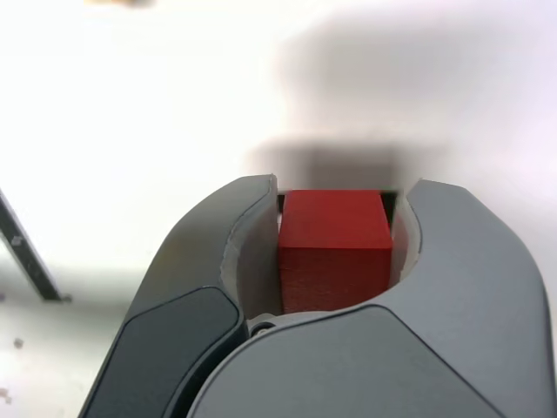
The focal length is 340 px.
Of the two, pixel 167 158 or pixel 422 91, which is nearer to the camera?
pixel 422 91

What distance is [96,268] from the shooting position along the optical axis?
266 mm

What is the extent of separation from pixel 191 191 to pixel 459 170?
16.4cm

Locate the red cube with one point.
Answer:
[335, 248]

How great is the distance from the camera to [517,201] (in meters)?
0.206

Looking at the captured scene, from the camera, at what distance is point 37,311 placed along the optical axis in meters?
0.302

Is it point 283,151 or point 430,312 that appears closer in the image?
point 430,312

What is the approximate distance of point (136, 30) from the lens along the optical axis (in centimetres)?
17.0

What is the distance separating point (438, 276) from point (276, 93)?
0.462ft

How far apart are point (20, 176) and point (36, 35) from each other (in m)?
0.095

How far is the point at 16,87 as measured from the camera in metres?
0.191

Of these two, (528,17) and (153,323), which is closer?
(153,323)

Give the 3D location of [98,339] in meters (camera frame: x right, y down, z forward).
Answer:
(-0.167, 0.122, 0.318)

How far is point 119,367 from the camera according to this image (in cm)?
6.2

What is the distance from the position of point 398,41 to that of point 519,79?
6.5 cm

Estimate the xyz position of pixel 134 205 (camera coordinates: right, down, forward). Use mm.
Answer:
(-96, -3, 229)

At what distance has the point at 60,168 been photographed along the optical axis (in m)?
0.218

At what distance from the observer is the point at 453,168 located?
0.198m
